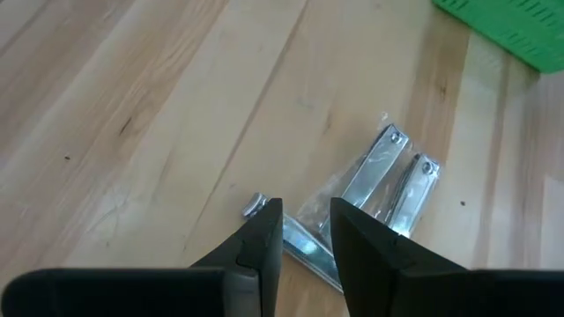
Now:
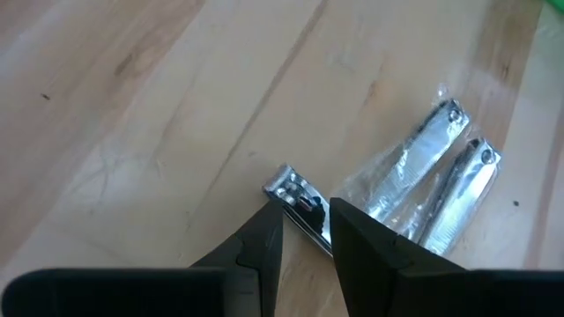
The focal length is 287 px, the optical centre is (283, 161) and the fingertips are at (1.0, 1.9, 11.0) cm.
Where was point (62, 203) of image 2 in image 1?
[84, 239]
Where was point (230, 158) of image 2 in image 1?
[214, 190]
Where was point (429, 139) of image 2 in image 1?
[377, 158]
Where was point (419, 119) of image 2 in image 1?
[368, 142]
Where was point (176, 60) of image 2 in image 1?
[166, 117]
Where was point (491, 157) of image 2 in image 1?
[430, 167]
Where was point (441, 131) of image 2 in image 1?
[386, 151]
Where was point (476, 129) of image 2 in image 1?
[418, 144]
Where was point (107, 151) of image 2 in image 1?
[117, 196]
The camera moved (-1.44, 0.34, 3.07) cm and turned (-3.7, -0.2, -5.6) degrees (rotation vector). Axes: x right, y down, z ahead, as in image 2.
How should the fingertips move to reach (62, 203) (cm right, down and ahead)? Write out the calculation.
Match in image 1: (84, 239)
Lens distortion: small
With the camera's turn undone = (84, 239) rotated by (3.7, 0.2, 5.6) degrees = (82, 200)
Parallax in x = 82 - 62 = 20 px
Pixels from centre = 82 - 283 = -201 px
Depth = (focal length * move right - pixels from centre * move ahead) / parallax = (287 * (-1.44) - (-201) * 3.07) / 20 = (-413.28 - (-617.07)) / 20 = 203.79 / 20 = 10.2 cm
Right of the camera = (x - centre x) * depth / focal length = (62 - 283) * 10.2 / 287 = -7.9 cm
Down from the camera = (y - centre y) * depth / focal length = (203 - 161) * 10.2 / 287 = 1.5 cm
Offset = (right, down, depth) - fingertips = (-7.9, 1.5, 10.2) - (1.0, 1.9, 11.0) = (-8.9, -0.4, -0.8) cm
Would the fingertips close on that exact spot? no
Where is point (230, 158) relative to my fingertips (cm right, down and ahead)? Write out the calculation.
Match in image 1: (214, 190)
Lens distortion: small
With the camera's turn undone = (214, 190) rotated by (3.7, 0.2, 5.6) degrees = (214, 165)
Parallax in x = 214 - 230 = -16 px
Pixels from centre = 214 - 283 = -69 px
Depth = (focal length * move right - pixels from centre * move ahead) / parallax = (287 * (-1.44) - (-69) * 3.07) / (-16) = (-413.28 - (-211.83)) / (-16) = -201.45 / (-16) = 12.6 cm
Right of the camera = (x - centre x) * depth / focal length = (230 - 283) * 12.6 / 287 = -2.3 cm
Down from the camera = (y - centre y) * depth / focal length = (158 - 161) * 12.6 / 287 = -0.1 cm
Offset = (right, down, depth) - fingertips = (-2.3, -0.1, 12.6) - (1.0, 1.9, 11.0) = (-3.3, -2.0, 1.6) cm
Would the fingertips close on that exact spot? no
